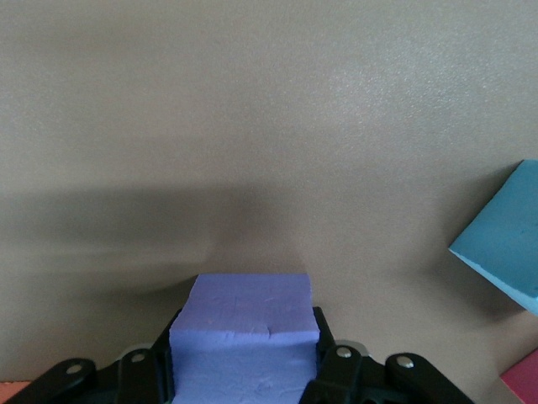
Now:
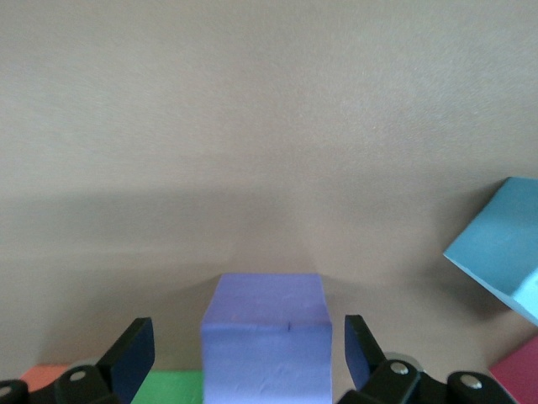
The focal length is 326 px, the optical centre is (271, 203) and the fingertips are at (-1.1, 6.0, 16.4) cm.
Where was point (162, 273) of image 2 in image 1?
[131, 275]
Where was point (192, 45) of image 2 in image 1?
[157, 12]
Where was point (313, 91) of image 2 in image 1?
[298, 64]
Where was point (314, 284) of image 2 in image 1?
[301, 285]
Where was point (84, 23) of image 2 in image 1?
out of view
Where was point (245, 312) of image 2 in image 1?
[222, 317]
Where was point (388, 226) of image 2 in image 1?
[386, 218]
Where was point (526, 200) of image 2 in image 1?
out of view
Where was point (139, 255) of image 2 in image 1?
[104, 255]
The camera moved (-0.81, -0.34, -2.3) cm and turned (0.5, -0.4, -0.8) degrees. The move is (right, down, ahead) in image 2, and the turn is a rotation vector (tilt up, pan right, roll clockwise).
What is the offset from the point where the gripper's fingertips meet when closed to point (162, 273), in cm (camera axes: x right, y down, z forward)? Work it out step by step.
Same point in image 1: (131, 275)
Lens distortion: small
Without the rotation = (131, 275) rotated by (-0.5, 0.4, 0.8) degrees = (132, 276)
Shift in x = 132 - 162 = -30 px
Pixels from centre = 132 - 271 = -139 px
Depth = (focal length * move right - pixels from centre * move ahead) / shift = (326 * (-0.81) - (-139) * (-2.3)) / (-30) = (-264.06 - 319.7) / (-30) = -583.76 / (-30) = 19.5 cm
Right of the camera = (x - centre x) * depth / focal length = (162 - 271) * 19.5 / 326 = -6.5 cm
Down from the camera = (y - centre y) * depth / focal length = (273 - 203) * 19.5 / 326 = 4.2 cm
From the fingertips = (right, down, depth) - fingertips = (-6.5, 4.2, 19.5) - (-1.1, 6.0, 16.4) = (-5.4, -1.8, 3.1) cm
Between the fingers? no
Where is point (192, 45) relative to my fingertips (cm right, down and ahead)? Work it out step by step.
Same point in image 1: (157, 12)
Lens distortion: small
Without the rotation = (157, 12) rotated by (-0.5, 0.4, 0.8) degrees = (163, 15)
Shift in y = 15 - 45 = -30 px
Pixels from centre = 15 - 203 = -188 px
Depth = (focal length * move down - pixels from centre * move ahead) / shift = (326 * (-0.34) - (-188) * (-2.3)) / (-30) = (-110.84 - 432.4) / (-30) = -543.24 / (-30) = 18.1 cm
Right of the camera = (x - centre x) * depth / focal length = (192 - 271) * 18.1 / 326 = -4.4 cm
Down from the camera = (y - centre y) * depth / focal length = (45 - 203) * 18.1 / 326 = -8.8 cm
From the fingertips = (right, down, depth) - fingertips = (-4.4, -8.8, 18.1) - (-1.1, 6.0, 16.4) = (-3.3, -14.8, 1.7) cm
Between the fingers? no
